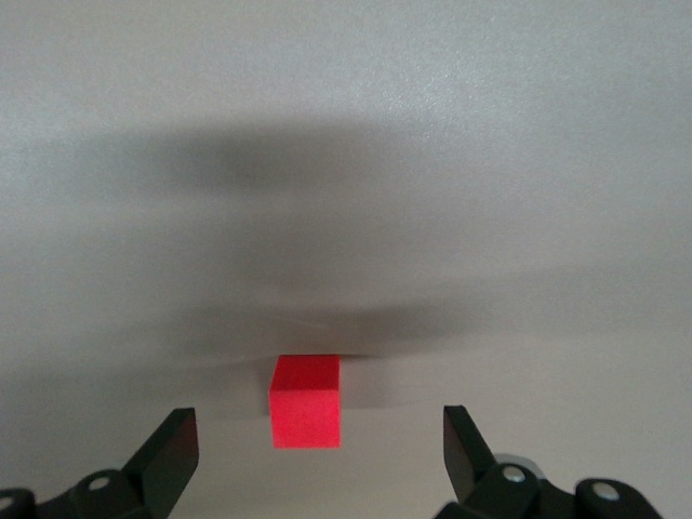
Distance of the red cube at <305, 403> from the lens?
approximately 20.8 centimeters

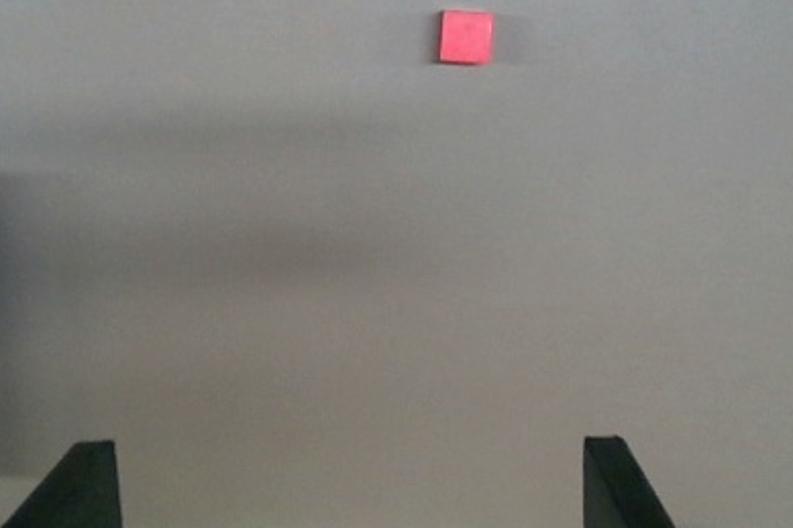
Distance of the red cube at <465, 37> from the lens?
approximately 55.8 centimeters

